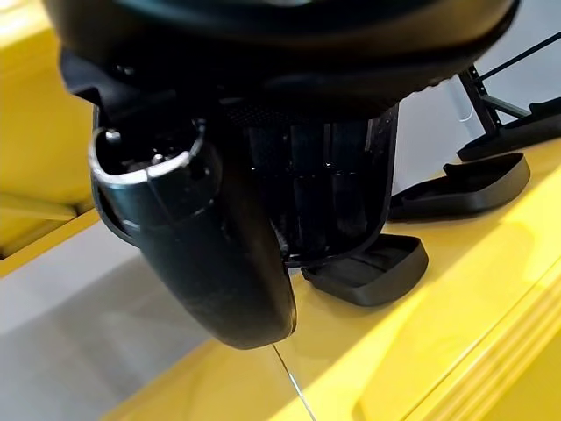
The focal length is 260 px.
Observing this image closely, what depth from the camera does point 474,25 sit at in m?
0.045

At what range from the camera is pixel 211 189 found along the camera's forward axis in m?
0.051

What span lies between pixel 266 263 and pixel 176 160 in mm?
33

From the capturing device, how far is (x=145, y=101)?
0.168 ft

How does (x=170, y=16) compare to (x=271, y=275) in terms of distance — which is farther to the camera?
(x=271, y=275)

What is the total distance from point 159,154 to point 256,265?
3.2 cm

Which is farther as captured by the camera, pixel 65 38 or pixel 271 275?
pixel 271 275

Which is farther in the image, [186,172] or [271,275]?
[271,275]

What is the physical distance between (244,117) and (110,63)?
0.027 meters

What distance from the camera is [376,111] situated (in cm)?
6.3

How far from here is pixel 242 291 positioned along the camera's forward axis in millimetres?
65

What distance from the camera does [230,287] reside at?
63 millimetres

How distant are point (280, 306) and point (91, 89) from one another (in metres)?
0.067

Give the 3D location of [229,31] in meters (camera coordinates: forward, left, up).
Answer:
(0.041, 0.008, 0.029)

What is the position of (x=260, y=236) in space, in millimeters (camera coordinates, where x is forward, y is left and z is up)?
(65, 5, -4)

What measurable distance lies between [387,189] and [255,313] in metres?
0.072

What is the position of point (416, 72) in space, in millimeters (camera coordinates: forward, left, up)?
(50, -26, 27)

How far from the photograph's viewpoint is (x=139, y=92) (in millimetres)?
51

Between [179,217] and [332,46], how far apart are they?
0.133ft

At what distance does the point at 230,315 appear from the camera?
68 mm

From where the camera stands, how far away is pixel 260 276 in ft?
0.217
